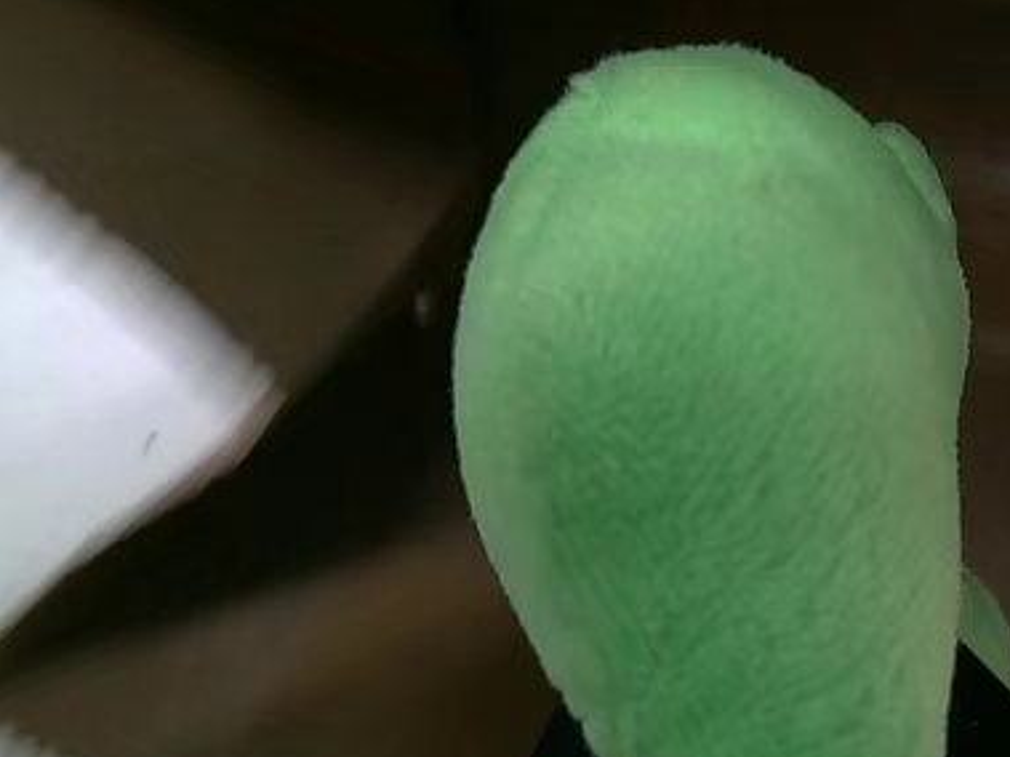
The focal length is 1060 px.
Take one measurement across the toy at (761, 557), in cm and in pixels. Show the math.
Real size ≈ 2.6 cm
Edge pixels: (504, 590), (961, 533)
Size in the image = sqrt((961 - 504)^2 + (590 - 533)^2) = 461 px
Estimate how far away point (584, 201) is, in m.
0.060
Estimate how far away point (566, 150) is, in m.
0.063
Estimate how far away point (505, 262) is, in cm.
5.8
